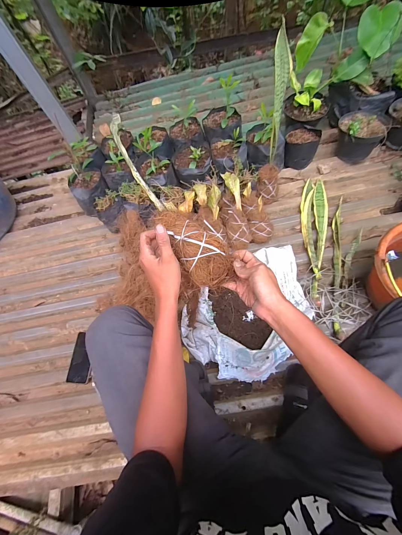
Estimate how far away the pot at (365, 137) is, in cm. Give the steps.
Opposite edges: (337, 125), (389, 125)
Physical size ≈ 20.5 cm
Size in pixels = 389 − 337 = 52 px
Focal length ≈ 240 px
Depth = focal length × physical size / size in pixels = 240 × 20.5 / 52 = 94.6 cm
